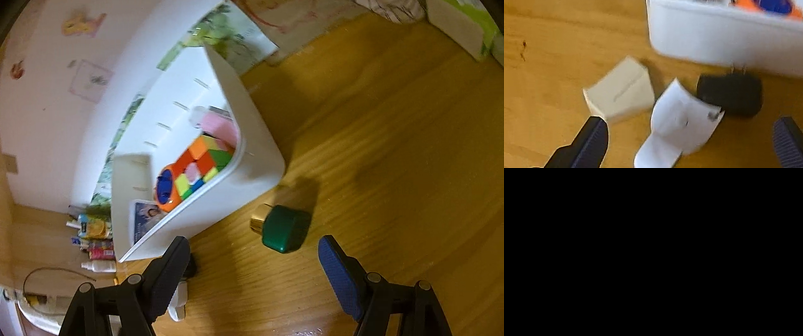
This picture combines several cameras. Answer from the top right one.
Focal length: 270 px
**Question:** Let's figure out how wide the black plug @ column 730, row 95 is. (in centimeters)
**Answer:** 4.0 centimeters.

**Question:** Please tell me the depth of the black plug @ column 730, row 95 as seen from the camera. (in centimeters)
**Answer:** 22.6 centimeters.

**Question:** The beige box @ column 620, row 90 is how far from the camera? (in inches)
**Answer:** 8.3 inches.

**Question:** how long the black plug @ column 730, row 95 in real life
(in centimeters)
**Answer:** 6.1 centimeters.

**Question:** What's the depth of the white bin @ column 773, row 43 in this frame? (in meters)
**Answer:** 0.228 meters.

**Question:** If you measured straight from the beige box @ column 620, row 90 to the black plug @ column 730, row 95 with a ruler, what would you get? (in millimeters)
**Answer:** 94 millimeters.

